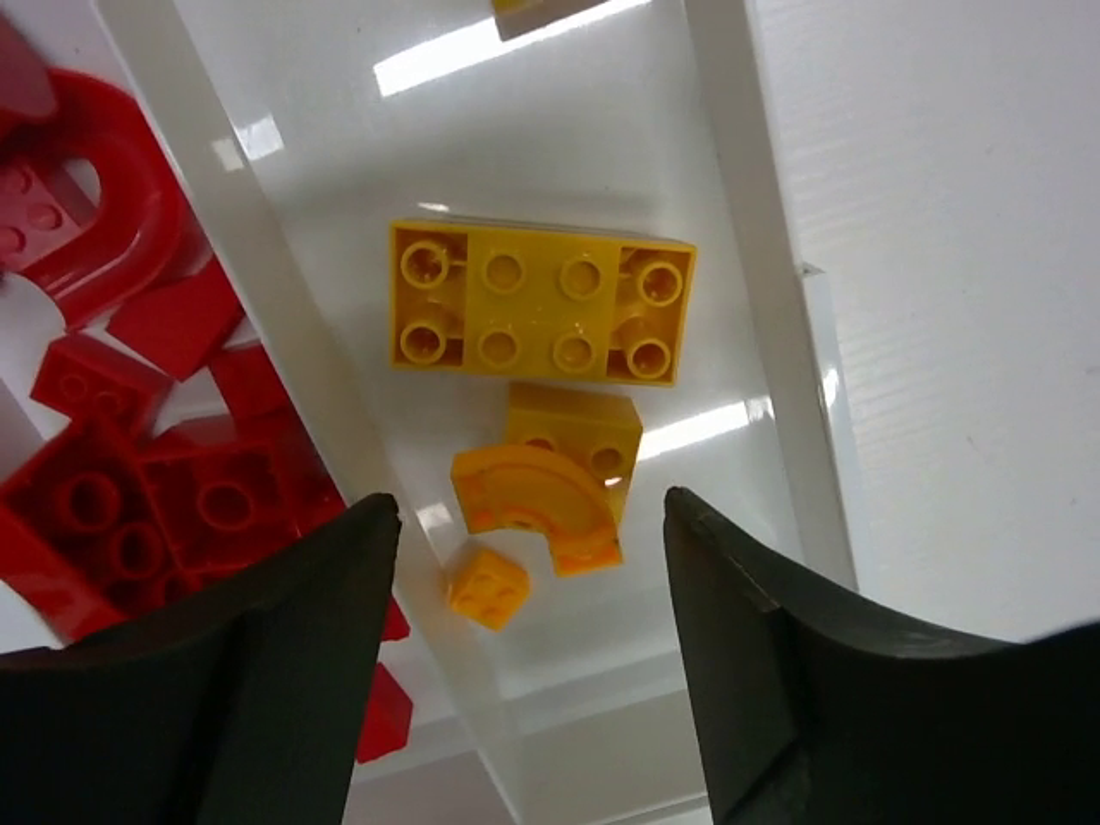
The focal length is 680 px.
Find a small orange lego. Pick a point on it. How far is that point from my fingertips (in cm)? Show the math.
Where the fingertips would meet: at (529, 505), depth ≈ 14.9 cm
Small orange lego: at (490, 588), depth ≈ 18.3 cm
Ahead = object depth − fingertip depth = 18.3 − 14.9 = 3.4 cm
Right of the fingertips ≈ -1.2 cm
Down from the fingertips ≈ 2.7 cm
Straight-line distance = √(ahead² + right² + down²) = √(3.4² + (-1.2)² + 2.7²) = 4.5 cm
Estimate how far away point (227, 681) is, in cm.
7.3
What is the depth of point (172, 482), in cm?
15.3
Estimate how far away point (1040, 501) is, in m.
0.19
